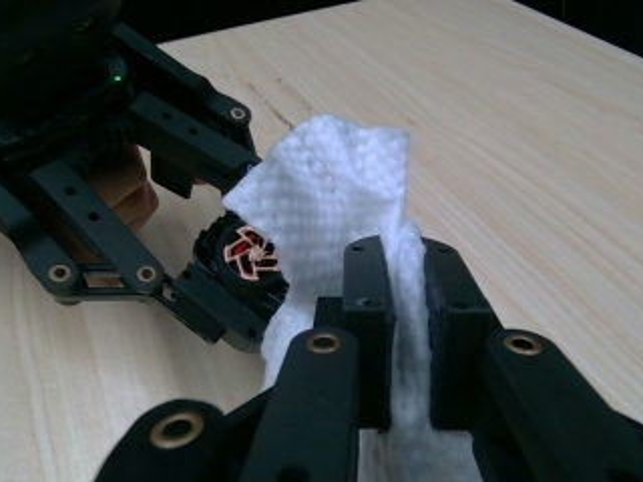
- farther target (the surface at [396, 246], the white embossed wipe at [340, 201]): the white embossed wipe at [340, 201]
